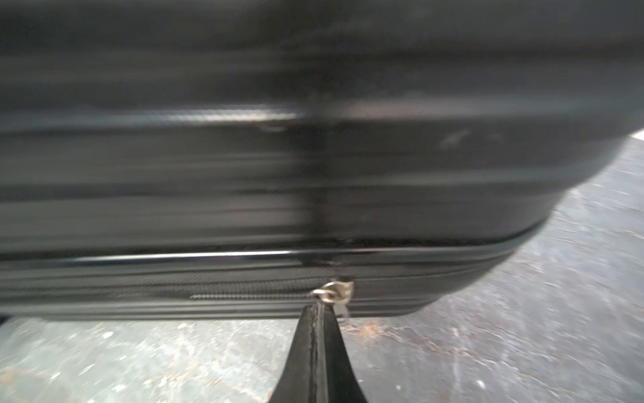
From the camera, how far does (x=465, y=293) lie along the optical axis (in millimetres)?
191

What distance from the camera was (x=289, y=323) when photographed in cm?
18.0

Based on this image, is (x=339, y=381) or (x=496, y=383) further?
(x=496, y=383)

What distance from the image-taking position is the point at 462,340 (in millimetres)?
171

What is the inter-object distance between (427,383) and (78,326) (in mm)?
274

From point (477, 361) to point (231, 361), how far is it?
0.588 ft

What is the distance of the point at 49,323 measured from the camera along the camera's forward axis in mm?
185

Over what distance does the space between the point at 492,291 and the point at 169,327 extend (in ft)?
0.884

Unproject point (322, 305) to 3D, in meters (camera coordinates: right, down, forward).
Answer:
(0.003, 0.046, 0.102)

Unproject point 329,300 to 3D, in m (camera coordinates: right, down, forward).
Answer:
(0.006, 0.045, 0.104)

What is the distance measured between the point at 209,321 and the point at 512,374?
0.227m

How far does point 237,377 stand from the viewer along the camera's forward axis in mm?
161

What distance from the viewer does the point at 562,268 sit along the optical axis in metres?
0.201

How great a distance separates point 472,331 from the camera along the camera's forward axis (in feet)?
0.572

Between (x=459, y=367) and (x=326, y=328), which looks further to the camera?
(x=459, y=367)

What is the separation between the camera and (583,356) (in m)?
0.163

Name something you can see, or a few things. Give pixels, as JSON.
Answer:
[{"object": "zipper track", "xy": [244, 296]}]

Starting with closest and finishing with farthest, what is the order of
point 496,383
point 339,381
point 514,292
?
point 339,381
point 496,383
point 514,292
